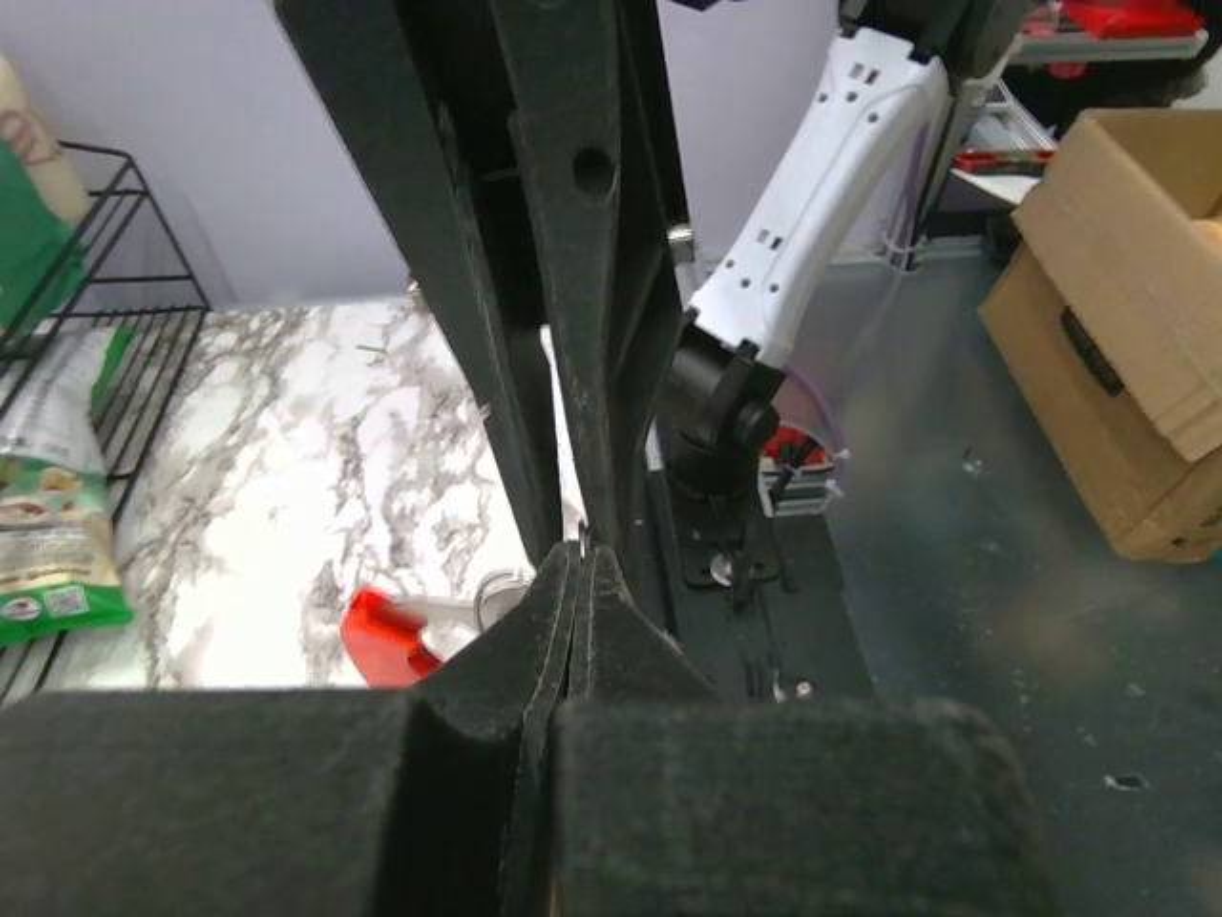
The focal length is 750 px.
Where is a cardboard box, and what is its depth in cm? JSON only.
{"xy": [1100, 316], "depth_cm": 51.6}
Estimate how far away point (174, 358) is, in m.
0.677
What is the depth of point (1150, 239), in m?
0.483
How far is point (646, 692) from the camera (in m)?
0.078
